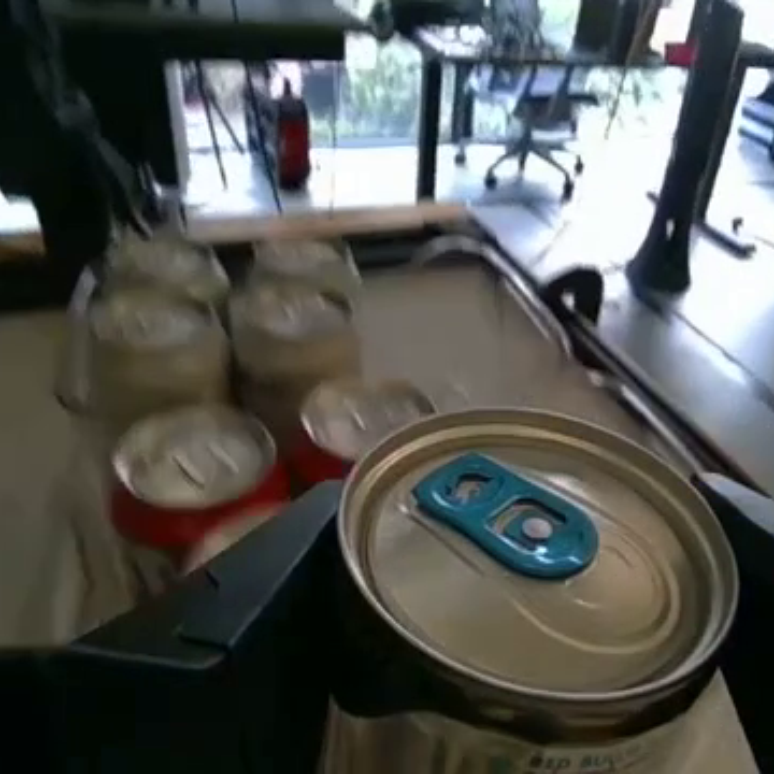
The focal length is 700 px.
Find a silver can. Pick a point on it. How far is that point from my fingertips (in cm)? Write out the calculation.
Where the fingertips would meet: pixel (525, 509), depth ≈ 10.9 cm
Silver can: pixel (160, 345), depth ≈ 31.1 cm
Forward = object depth - fingertip depth = 31.1 - 10.9 = 20.2 cm
Right of the fingertips ≈ -14.3 cm
Down from the fingertips ≈ -3.9 cm
Straight-line distance = √(forward² + right² + down²) = √(20.2² + (-14.3)² + (-3.9)²) = 25.1 cm
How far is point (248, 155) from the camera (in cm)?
323.4
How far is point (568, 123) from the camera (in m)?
3.554
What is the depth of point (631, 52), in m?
2.526
